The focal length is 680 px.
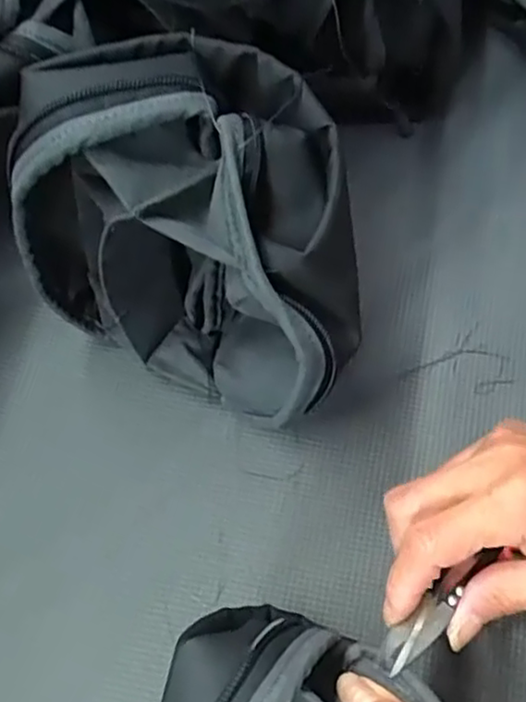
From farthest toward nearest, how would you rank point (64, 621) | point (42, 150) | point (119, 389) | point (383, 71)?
point (383, 71), point (119, 389), point (64, 621), point (42, 150)

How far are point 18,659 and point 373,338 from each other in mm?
259

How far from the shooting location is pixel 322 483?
1.222 ft

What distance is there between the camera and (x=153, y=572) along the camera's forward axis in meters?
0.355

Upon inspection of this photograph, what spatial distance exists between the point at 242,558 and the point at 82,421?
0.394 feet

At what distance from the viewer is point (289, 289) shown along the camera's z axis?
0.271 meters

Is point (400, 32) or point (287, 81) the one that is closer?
point (287, 81)

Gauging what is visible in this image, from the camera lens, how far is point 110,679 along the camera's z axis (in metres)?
0.332

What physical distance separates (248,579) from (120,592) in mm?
67

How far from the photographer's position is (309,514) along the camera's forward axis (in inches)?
14.38

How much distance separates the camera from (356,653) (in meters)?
0.259

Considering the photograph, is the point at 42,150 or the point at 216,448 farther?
the point at 216,448

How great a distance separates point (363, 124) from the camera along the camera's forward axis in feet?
1.516

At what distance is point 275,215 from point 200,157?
0.041 meters

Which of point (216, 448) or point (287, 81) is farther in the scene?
point (216, 448)

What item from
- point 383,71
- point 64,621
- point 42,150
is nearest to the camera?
point 42,150

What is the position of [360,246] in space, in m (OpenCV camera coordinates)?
(0.061, -0.064, 0.422)

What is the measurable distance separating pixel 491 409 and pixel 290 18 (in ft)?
0.797

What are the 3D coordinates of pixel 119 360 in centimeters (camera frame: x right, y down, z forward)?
(-8.2, 0.6, 39.2)

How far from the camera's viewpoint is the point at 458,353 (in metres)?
0.403

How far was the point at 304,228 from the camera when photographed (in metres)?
0.282

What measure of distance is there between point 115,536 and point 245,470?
3.11 inches

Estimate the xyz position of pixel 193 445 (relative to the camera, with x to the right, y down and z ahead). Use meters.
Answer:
(-0.039, 0.053, 0.378)
